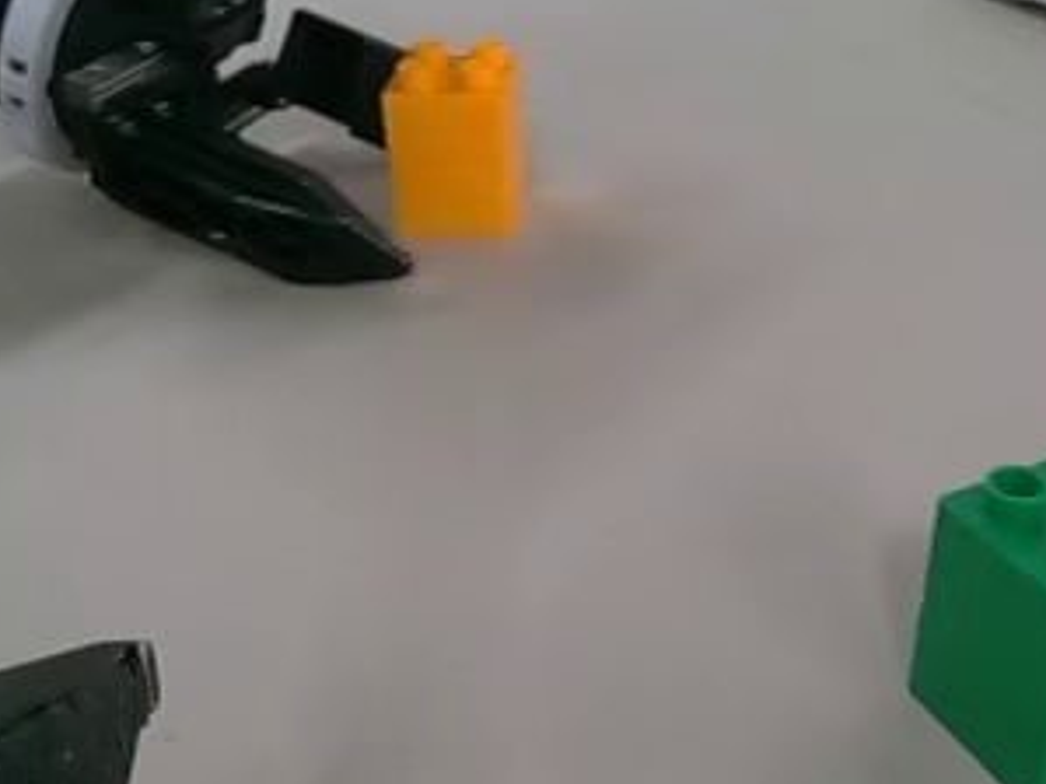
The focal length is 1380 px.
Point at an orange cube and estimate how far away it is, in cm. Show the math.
Position in the image: (453, 110)
Edge pixels: (452, 56), (460, 234)
Size in the image = sqrt((460 - 452)^2 + (234 - 56)^2) = 178 px
Real size ≈ 4.5 cm
Depth = focal length * real size / size in the image = 1380 * 4.5 / 178 = 34.9 cm
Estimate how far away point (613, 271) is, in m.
0.348
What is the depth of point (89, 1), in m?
0.350
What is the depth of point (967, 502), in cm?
20.1
